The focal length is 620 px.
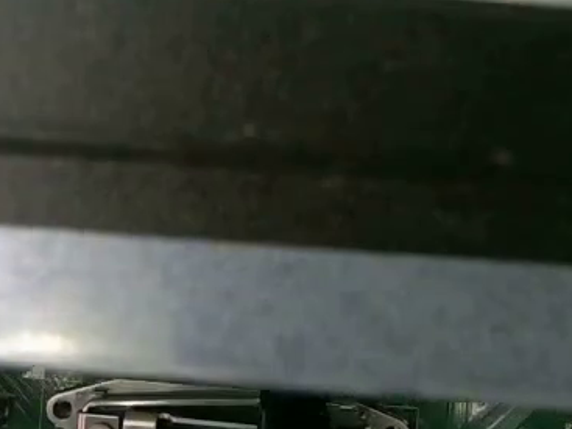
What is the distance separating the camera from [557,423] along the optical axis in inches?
7.21

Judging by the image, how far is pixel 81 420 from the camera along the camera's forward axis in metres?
0.17

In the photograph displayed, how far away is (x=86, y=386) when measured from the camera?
0.571 feet

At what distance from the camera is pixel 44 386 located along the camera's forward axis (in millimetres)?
176
